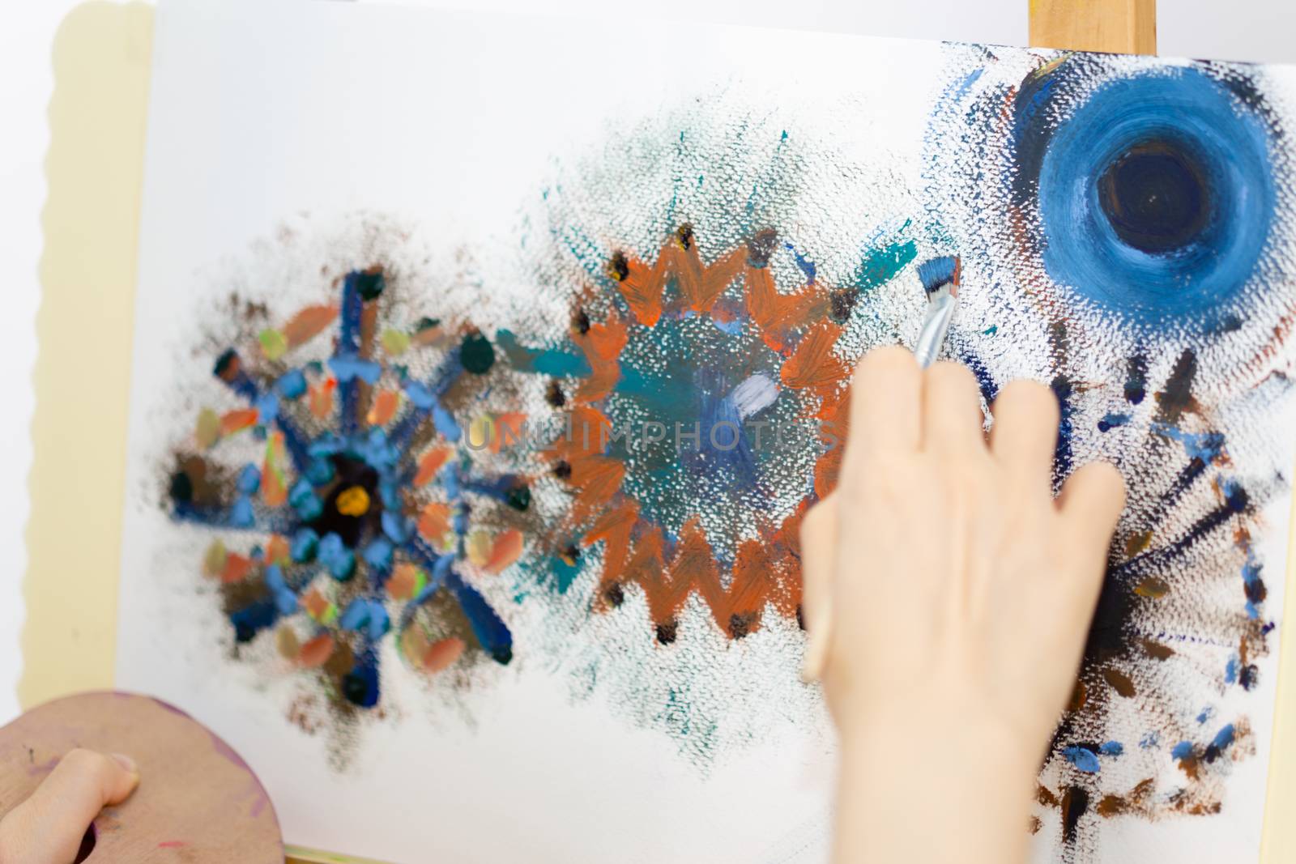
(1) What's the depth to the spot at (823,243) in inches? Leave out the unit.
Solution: 12.3
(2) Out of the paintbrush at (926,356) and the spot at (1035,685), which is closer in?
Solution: spot at (1035,685)
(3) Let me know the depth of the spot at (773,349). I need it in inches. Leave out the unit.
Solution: 12.5
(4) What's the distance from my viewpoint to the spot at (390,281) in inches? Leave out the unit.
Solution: 13.4
